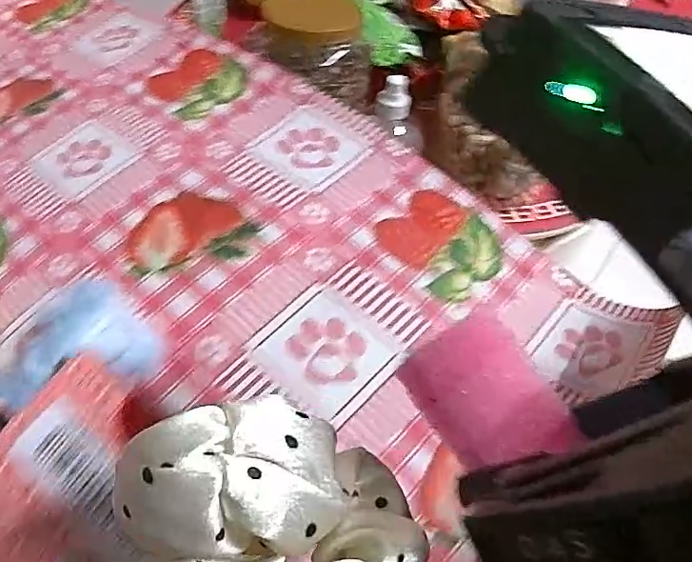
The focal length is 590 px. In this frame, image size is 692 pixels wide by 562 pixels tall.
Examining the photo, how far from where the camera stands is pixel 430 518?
0.30 m

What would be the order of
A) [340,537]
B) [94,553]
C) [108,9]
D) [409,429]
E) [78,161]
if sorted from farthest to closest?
[108,9]
[78,161]
[409,429]
[94,553]
[340,537]

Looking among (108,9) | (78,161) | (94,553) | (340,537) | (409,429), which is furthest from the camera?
(108,9)

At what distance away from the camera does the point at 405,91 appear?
1.973 feet

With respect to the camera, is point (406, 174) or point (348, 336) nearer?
point (348, 336)

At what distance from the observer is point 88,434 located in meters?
0.16

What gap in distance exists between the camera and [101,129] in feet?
1.49

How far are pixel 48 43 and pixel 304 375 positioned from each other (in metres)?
0.46

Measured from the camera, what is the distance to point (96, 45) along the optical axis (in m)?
0.52

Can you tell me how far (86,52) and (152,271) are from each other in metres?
0.30

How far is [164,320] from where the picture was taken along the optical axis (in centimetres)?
35.4

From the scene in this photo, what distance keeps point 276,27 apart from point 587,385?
1.531ft

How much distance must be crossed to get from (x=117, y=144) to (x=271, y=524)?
16.49 inches

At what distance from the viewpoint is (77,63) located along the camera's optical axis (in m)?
0.51

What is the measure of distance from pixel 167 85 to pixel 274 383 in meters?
0.30

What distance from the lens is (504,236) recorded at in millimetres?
426

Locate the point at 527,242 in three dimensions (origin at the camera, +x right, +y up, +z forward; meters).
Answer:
(0.135, 0.034, 0.427)

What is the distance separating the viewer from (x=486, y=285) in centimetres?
39.9

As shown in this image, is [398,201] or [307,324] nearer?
[307,324]

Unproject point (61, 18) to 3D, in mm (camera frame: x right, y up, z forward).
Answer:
(-295, 314, 552)

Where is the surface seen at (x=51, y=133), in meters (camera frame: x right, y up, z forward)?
(-0.242, 0.140, 0.448)

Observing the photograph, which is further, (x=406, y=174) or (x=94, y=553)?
(x=406, y=174)

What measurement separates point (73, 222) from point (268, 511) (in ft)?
1.19
